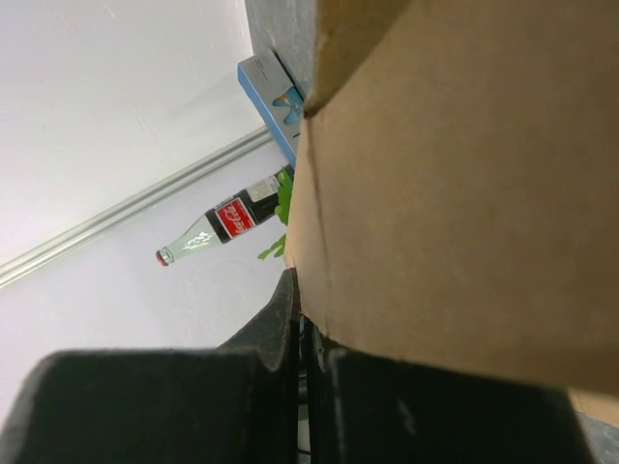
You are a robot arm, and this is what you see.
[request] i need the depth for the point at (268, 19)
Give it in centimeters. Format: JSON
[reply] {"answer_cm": 42.8}
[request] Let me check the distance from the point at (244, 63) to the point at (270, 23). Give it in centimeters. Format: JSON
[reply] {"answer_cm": 5.4}
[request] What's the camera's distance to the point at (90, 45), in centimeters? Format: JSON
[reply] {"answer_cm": 44.1}
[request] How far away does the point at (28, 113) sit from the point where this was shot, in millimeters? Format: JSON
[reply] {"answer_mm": 476}
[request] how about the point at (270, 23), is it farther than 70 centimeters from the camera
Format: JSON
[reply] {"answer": false}
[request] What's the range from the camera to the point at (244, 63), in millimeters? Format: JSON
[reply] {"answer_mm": 452}
